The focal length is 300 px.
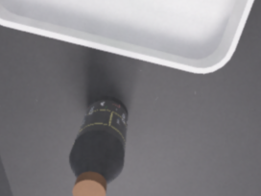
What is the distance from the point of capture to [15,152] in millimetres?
453

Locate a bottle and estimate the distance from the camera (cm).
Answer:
(99,149), 29.5 cm

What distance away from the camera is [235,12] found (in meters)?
0.352

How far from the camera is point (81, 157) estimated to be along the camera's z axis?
0.292 metres

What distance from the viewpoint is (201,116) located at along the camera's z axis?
1.383ft

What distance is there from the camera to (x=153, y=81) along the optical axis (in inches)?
15.96

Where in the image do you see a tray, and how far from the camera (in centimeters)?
(134, 10), 37.2 centimeters

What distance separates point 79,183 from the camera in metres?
0.262
